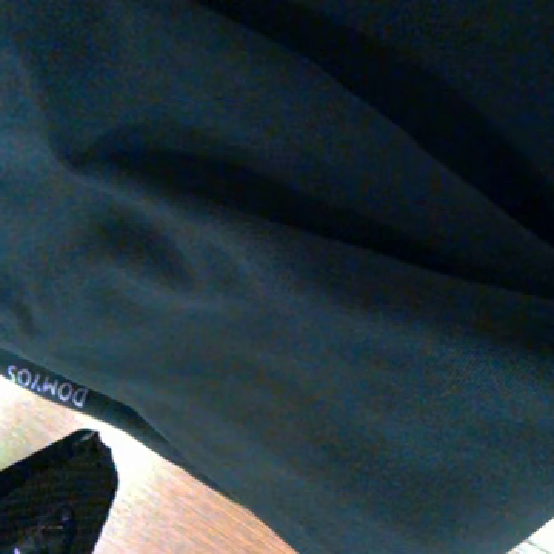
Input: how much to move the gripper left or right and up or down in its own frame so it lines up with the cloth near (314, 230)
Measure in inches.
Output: left 0.2 inches, up 1.4 inches
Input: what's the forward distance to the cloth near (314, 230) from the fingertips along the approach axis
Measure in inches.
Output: approx. 1.3 inches
